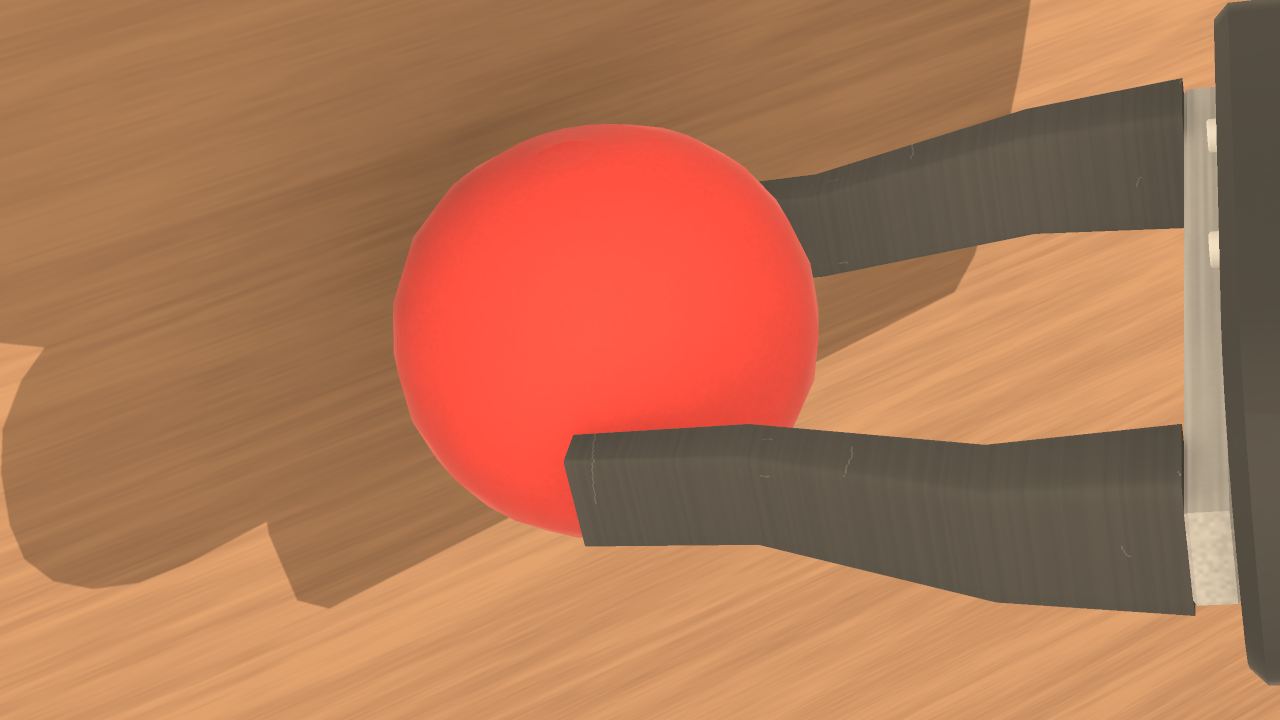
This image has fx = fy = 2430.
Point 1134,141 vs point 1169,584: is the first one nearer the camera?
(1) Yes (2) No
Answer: 2
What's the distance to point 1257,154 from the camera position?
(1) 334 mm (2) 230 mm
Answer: 1
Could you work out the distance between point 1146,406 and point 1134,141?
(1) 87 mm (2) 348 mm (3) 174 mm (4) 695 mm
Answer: 3
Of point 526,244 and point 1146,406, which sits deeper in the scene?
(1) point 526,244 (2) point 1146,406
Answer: 2
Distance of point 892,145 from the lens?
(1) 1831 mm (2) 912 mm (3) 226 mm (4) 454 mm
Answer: 4
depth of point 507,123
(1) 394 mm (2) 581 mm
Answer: 1
